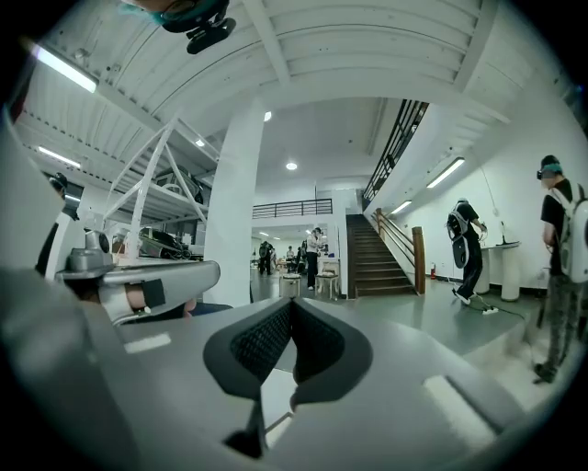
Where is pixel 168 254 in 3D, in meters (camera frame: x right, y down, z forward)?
(-1.034, 0.198, 0.905)

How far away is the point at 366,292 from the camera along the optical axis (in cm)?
223.8

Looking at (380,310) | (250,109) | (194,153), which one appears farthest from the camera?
(380,310)

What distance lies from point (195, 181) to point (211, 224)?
37.6 centimetres

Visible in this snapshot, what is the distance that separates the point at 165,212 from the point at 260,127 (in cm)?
119.9

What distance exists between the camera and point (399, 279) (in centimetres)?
222.4

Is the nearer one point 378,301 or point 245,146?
point 245,146

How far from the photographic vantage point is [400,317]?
4.267ft

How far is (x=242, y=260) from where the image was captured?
93.4 cm

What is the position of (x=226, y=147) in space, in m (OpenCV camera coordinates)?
(-0.546, -0.665, 0.958)

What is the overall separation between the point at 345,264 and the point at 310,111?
14.604ft

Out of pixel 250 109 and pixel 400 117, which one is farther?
pixel 400 117

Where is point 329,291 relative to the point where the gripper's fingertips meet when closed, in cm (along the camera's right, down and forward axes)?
(68.9, 112.9, 242.2)

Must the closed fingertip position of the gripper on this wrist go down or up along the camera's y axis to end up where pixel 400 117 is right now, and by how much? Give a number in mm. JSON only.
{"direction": "up", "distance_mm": 2428}

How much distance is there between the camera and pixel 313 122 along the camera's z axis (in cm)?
391.1

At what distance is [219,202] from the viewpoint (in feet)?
2.845

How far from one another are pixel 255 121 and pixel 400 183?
126.88 inches

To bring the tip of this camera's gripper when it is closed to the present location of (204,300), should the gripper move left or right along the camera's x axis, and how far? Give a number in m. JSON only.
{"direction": "left", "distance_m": 0.572}

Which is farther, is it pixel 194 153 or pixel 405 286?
pixel 405 286

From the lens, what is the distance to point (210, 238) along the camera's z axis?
2.712 ft

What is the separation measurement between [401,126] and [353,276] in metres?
3.291

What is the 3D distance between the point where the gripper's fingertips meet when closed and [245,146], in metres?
1.204

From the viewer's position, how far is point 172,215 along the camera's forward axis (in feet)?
3.599

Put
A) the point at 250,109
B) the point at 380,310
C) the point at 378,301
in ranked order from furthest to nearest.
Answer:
1. the point at 378,301
2. the point at 380,310
3. the point at 250,109

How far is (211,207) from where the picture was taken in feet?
2.845

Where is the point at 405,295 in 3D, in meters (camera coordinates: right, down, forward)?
(1.948, 1.146, 1.915)

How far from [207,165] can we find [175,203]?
1.539ft
